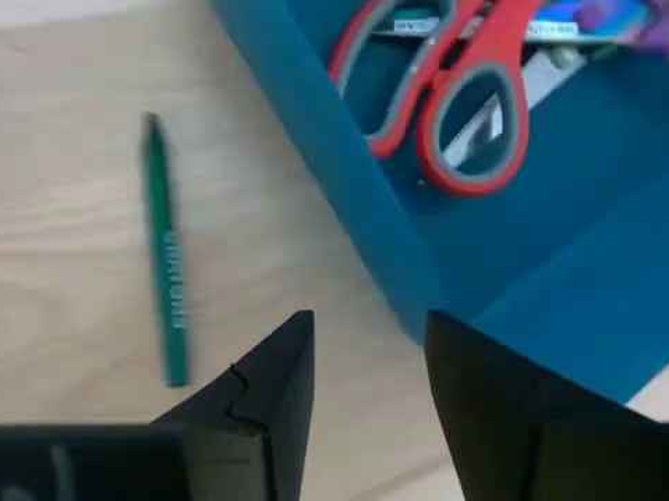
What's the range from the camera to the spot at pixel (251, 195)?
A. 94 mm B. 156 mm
B
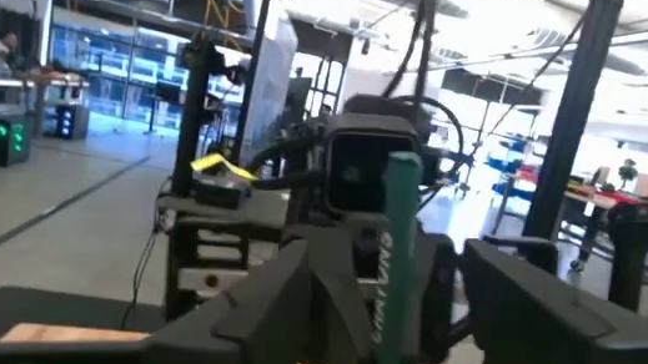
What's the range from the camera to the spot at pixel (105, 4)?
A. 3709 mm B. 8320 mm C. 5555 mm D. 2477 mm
C
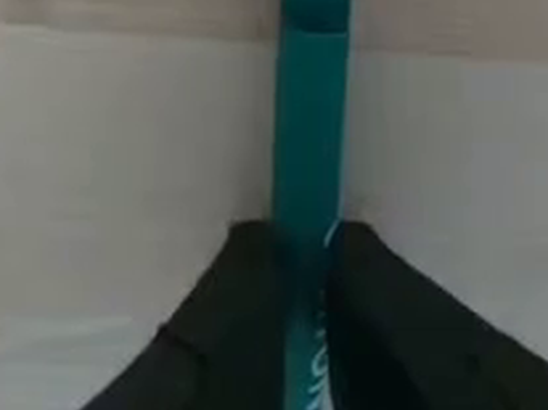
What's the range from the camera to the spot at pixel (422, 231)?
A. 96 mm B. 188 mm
A
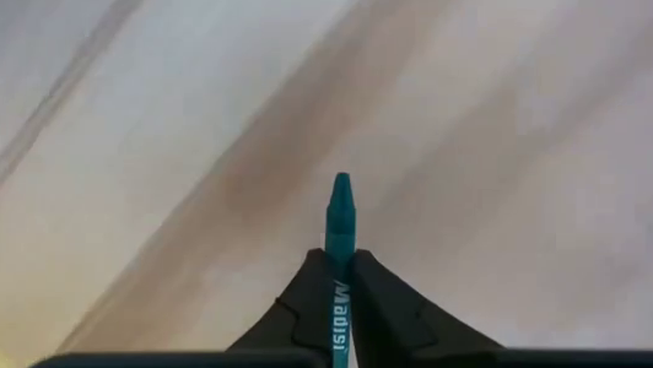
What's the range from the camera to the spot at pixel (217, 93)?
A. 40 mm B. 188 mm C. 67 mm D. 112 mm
D
